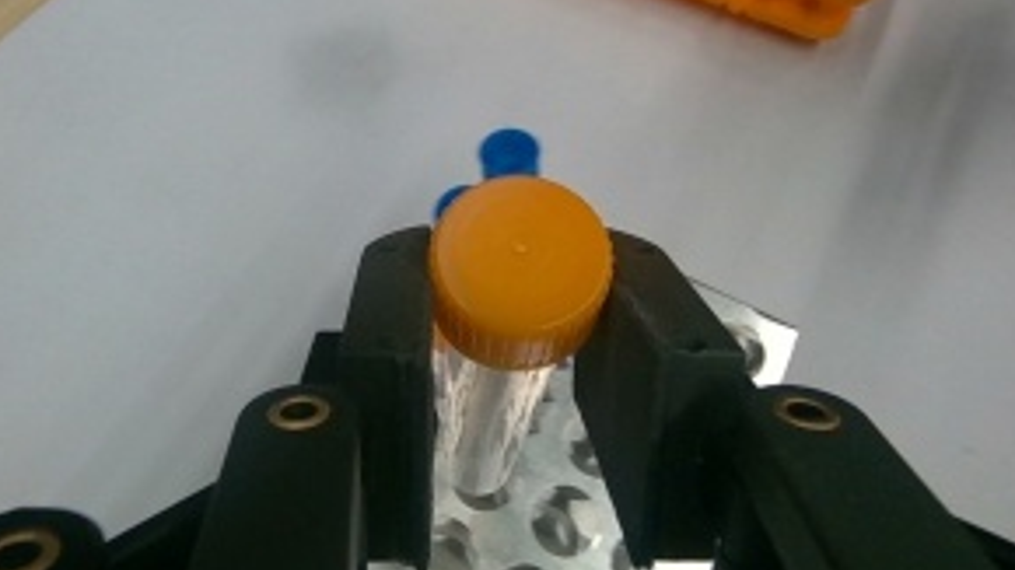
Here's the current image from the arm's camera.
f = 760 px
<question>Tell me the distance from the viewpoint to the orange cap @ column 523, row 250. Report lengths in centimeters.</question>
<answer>About 9.6 cm.</answer>
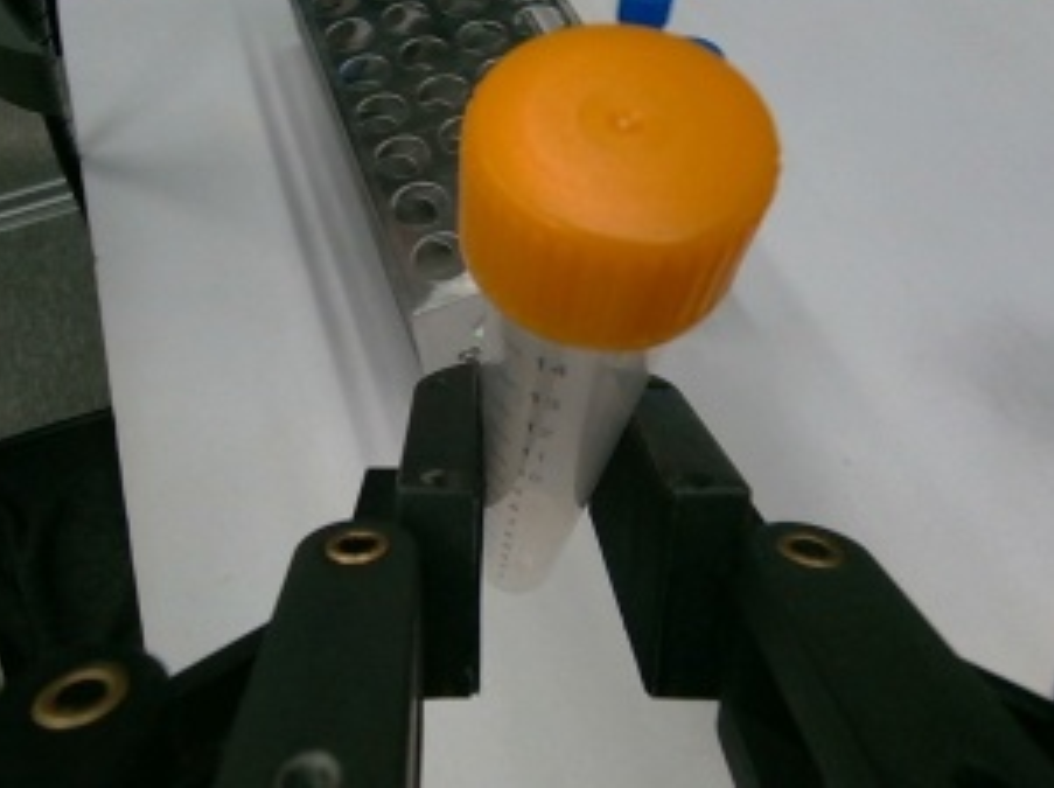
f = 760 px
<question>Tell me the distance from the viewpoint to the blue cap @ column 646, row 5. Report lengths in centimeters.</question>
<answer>About 21.3 cm.</answer>
